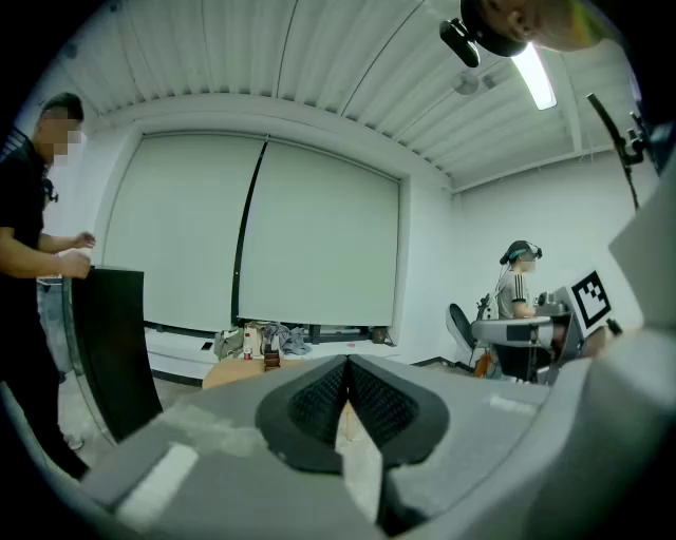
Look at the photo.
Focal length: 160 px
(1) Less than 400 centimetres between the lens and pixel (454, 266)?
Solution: Yes.
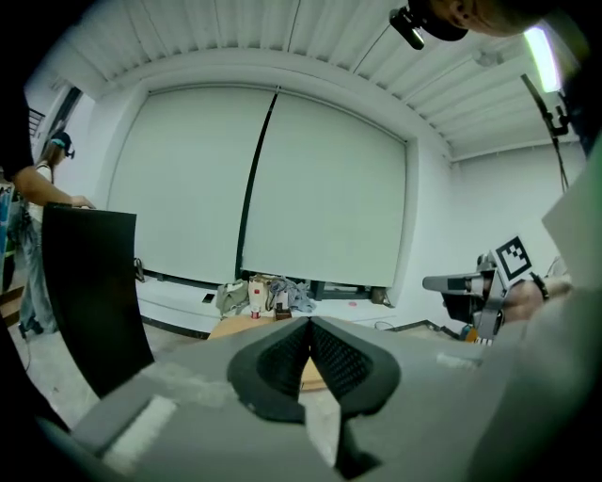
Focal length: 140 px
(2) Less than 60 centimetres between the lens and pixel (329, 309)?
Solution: No.
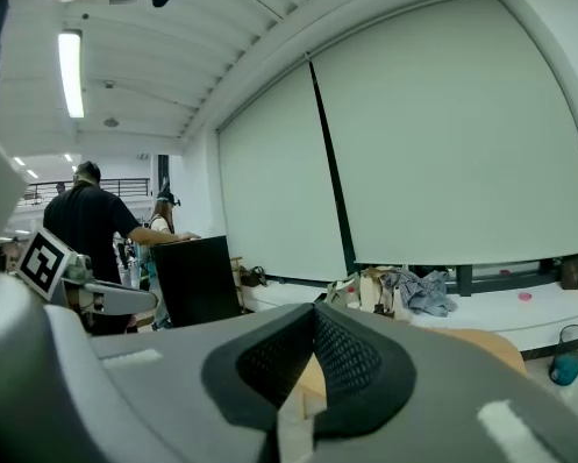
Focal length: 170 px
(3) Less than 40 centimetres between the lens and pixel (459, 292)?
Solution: No.
